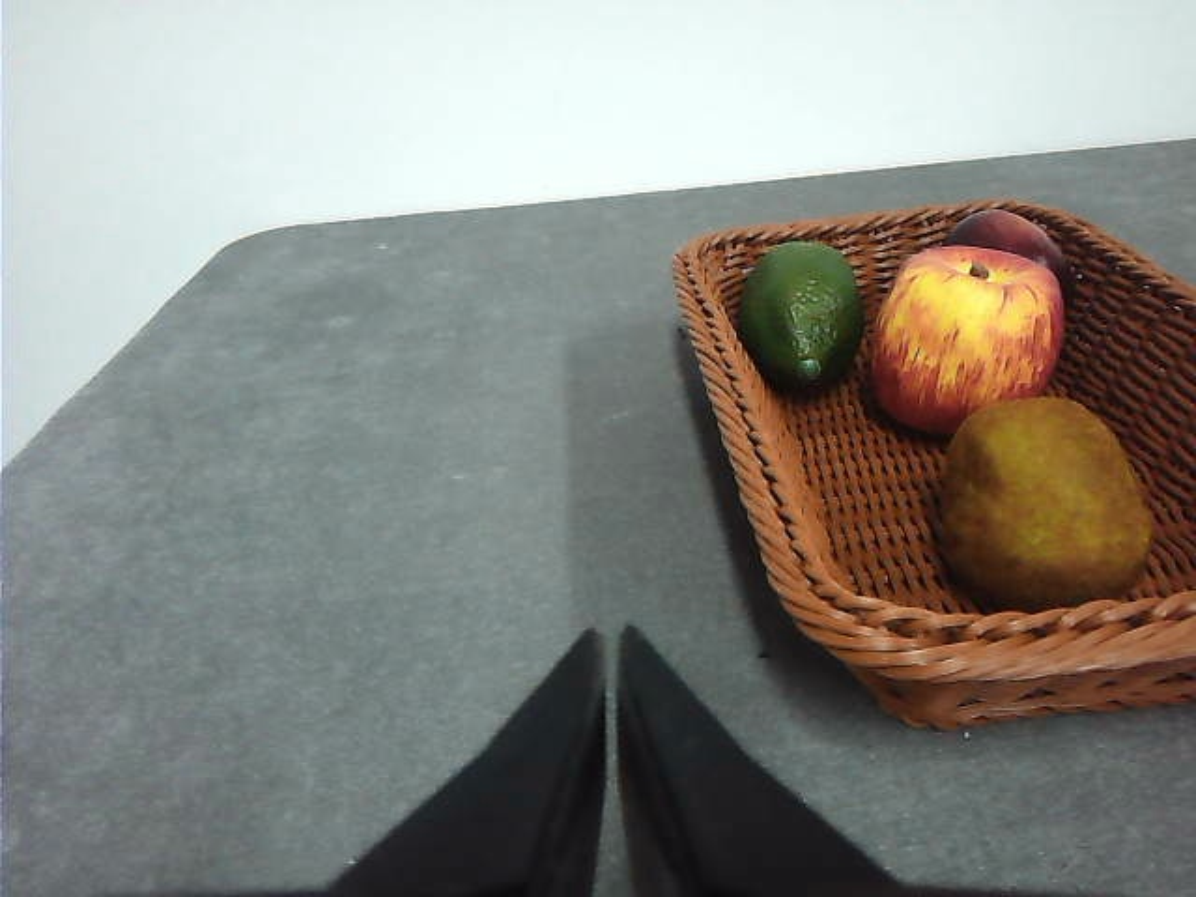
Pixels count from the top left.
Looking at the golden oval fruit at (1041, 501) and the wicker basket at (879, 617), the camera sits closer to the wicker basket.
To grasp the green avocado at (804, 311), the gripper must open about 5.4 cm.
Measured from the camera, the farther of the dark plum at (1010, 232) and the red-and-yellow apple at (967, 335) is the dark plum.
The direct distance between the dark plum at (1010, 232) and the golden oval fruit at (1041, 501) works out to 17.2 cm.
